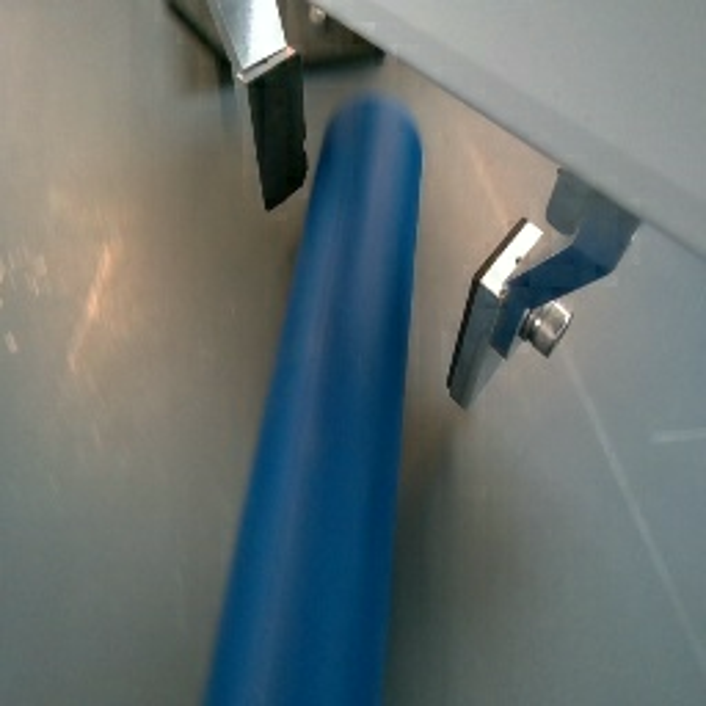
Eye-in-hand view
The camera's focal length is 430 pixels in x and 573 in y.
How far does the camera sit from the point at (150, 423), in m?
0.15m, roughly.
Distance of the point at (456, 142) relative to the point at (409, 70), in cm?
5cm
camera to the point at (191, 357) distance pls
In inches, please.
Estimated at 6in.
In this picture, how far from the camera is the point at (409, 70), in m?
0.23m or so.
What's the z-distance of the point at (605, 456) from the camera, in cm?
Roughly 14cm from the viewpoint.
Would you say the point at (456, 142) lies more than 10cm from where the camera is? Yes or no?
yes
